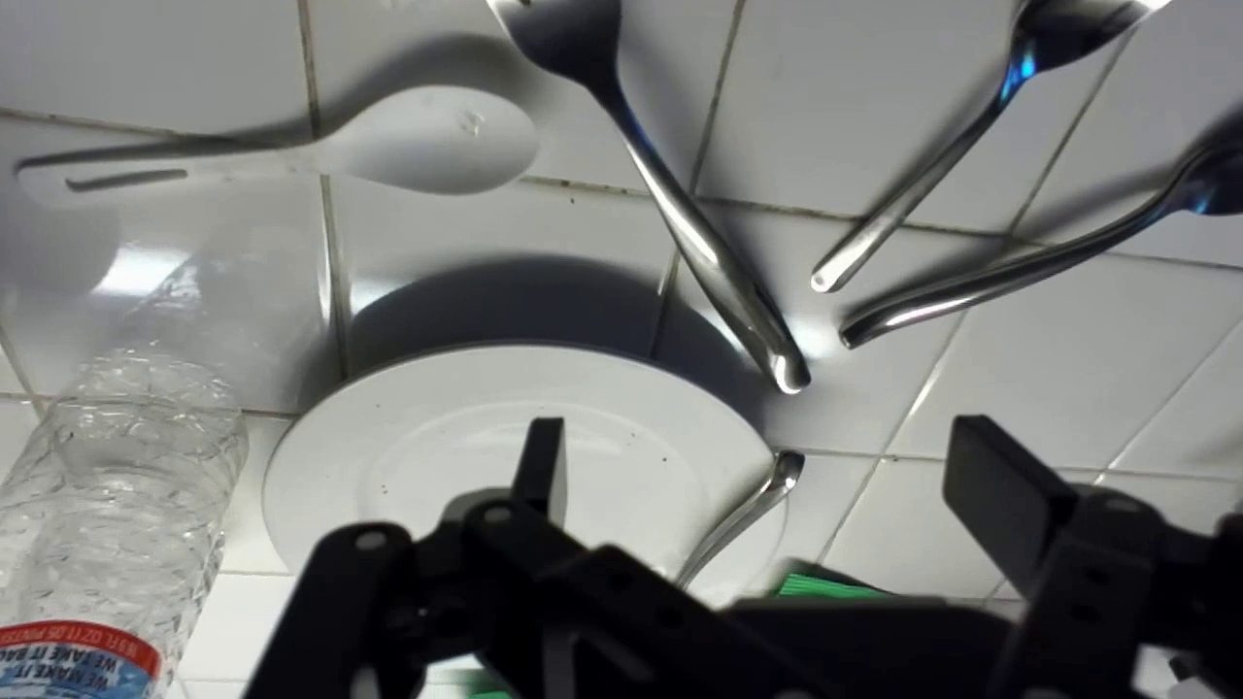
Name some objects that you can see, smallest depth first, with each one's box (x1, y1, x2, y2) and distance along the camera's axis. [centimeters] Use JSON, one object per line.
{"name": "silver metal spoon", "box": [488, 0, 810, 394], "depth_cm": 17.7}
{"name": "white plastic spoon", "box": [17, 85, 538, 209], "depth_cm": 19.9}
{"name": "clear plastic bottle", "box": [0, 351, 247, 699], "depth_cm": 21.6}
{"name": "silver metal spoon", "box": [840, 139, 1243, 349], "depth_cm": 22.1}
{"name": "silver metal spoon", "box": [674, 450, 805, 589], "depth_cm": 28.0}
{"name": "white plate", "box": [263, 346, 786, 606], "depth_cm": 29.1}
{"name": "green object", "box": [776, 574, 890, 599], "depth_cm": 35.5}

